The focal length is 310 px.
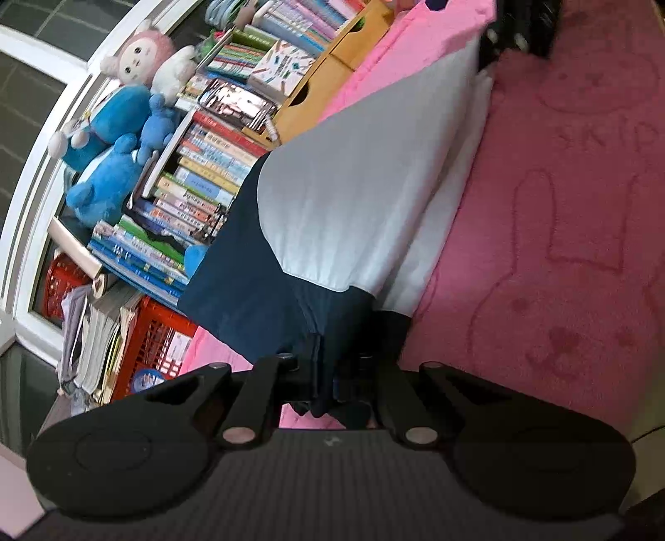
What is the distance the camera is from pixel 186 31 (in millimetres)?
585

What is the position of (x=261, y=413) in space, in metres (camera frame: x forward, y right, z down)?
(0.065, -0.016, 0.033)

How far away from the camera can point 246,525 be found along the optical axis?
3.5cm

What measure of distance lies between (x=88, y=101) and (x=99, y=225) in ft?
1.249

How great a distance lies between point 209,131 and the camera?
52.8cm

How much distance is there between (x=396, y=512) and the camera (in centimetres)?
3.9

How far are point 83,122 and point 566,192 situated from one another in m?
0.738

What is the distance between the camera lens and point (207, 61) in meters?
0.522

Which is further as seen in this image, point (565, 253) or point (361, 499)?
point (565, 253)

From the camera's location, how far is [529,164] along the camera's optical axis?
0.361 feet

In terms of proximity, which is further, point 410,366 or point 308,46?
point 308,46

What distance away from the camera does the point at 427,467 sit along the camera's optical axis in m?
0.049

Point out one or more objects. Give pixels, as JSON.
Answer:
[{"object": "folded garment", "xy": [353, 200]}]

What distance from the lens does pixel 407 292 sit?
13.3 centimetres

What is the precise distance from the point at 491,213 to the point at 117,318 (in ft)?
1.811

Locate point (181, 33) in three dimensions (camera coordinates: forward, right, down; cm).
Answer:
(58.1, -40.4, -63.8)

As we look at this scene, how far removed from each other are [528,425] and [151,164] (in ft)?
2.124

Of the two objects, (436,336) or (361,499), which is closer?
(361,499)
